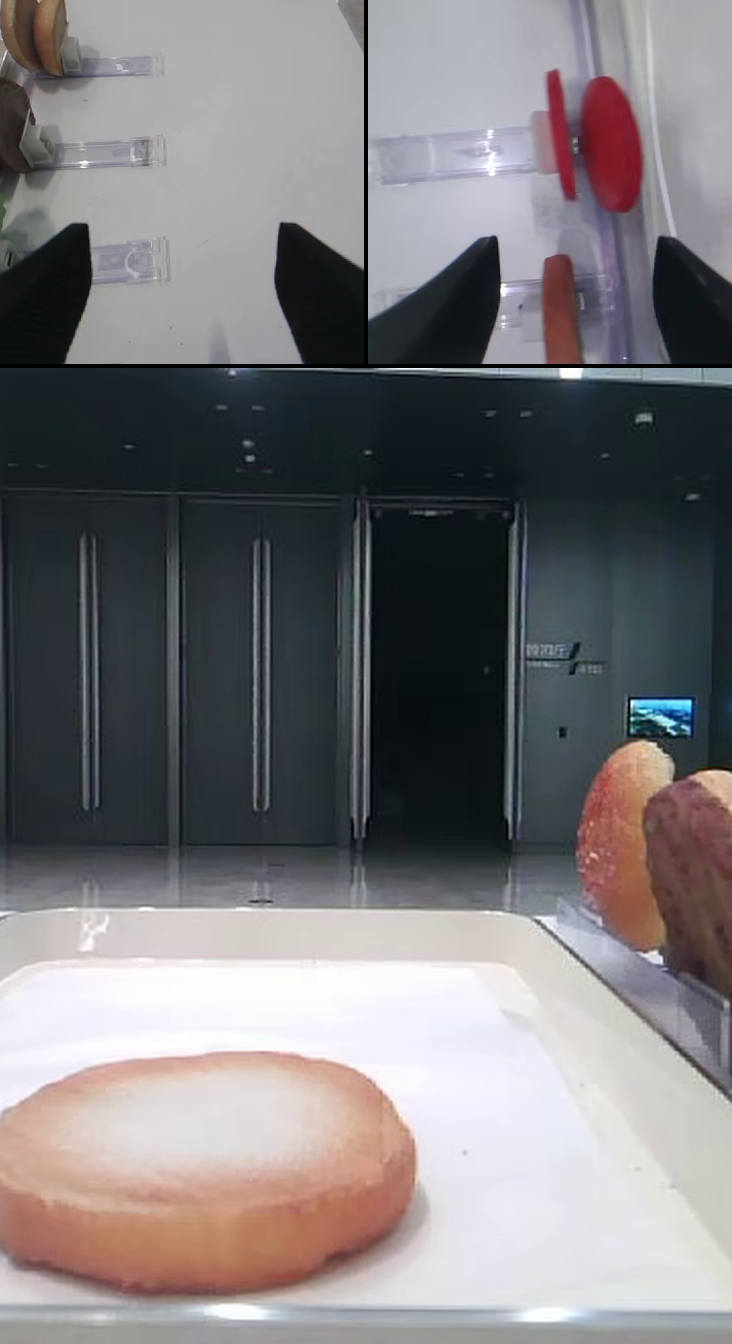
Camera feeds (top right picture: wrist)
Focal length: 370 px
Input: For the tomato slices @ 611,145, what's the left/right correction for the gripper? Answer in a sentence.
Output: I'd say 20 millimeters to the right.
Input: how far is the tomato slices @ 611,145 off the gripper line vertically in the hand cam
Tell me briefly.
Output: Estimate: 8 millimeters up.
Input: How far must you still advance to be level with the tomato slices @ 611,145? Tell me briefly.
Output: Around 86 millimeters to go.
